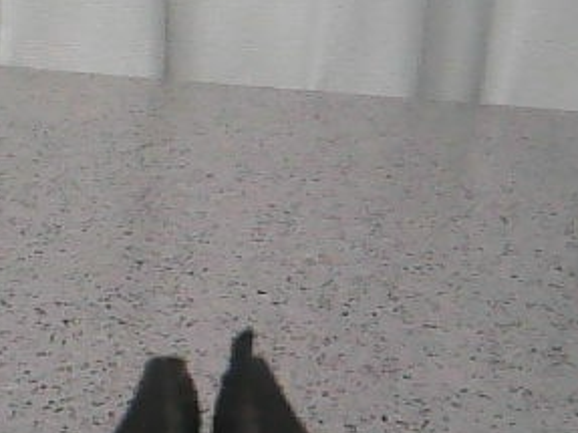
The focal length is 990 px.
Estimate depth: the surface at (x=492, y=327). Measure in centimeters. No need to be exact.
Around 36 cm
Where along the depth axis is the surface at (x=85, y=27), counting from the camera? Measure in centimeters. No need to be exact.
Around 59 cm
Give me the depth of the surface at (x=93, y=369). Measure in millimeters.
Around 306 mm
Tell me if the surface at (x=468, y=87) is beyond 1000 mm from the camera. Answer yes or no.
No
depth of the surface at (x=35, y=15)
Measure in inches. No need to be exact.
Around 23 in
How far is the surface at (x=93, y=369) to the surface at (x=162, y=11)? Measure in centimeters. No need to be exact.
Around 34 cm
